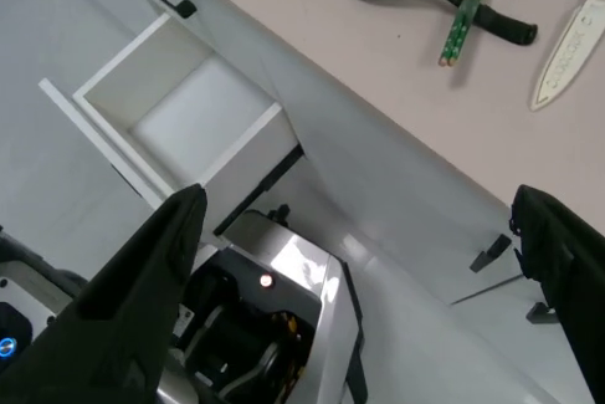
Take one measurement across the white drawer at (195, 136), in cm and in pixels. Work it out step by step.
Physical size ≈ 34.9 cm
Opposite edges: (115, 56), (250, 191)
Apparent size = √((250 − 115)² + (191 − 56)²) = 191 px
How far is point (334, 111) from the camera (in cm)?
43.0
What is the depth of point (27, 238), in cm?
128.7
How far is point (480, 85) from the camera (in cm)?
32.2
